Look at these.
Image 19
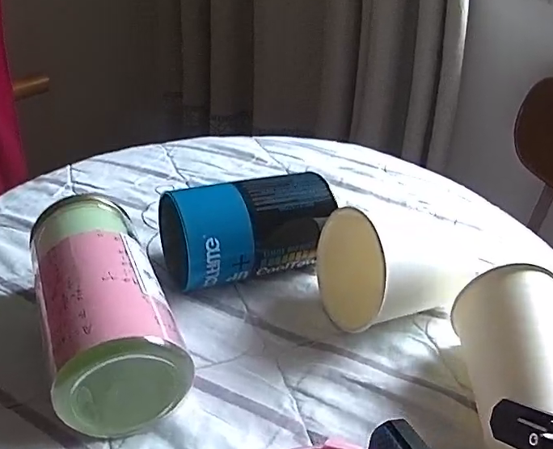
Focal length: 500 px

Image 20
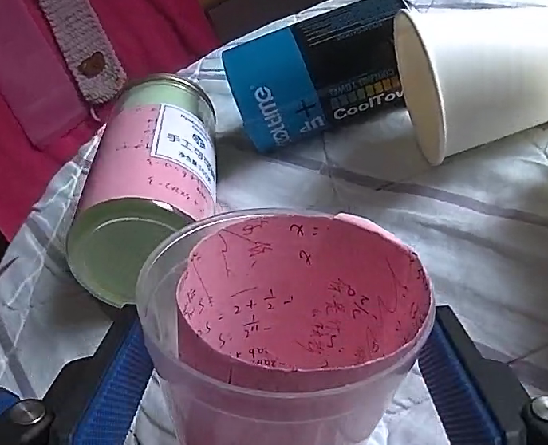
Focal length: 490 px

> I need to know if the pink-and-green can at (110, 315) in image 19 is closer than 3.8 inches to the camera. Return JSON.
{"value": false}
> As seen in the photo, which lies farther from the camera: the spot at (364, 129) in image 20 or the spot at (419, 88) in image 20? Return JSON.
{"value": "spot at (364, 129) in image 20"}
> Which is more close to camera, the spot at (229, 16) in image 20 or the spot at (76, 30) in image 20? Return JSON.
{"value": "spot at (76, 30) in image 20"}
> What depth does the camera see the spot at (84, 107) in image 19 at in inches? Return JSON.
{"value_in": 52.4}
